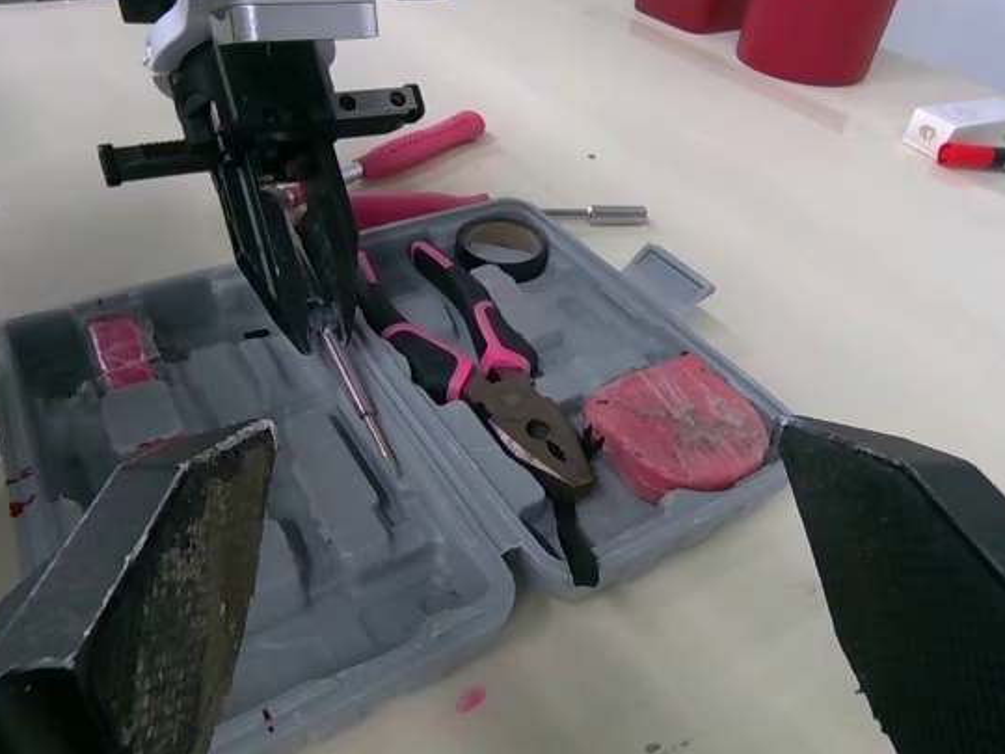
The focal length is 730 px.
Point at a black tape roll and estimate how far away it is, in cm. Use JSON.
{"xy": [516, 235], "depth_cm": 34.7}
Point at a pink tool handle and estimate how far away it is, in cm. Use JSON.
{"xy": [408, 151], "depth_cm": 42.2}
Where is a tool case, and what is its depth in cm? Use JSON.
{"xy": [388, 574], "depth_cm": 21.9}
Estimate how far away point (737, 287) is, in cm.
34.9
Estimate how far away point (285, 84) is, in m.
0.239
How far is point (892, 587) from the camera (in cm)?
7.5
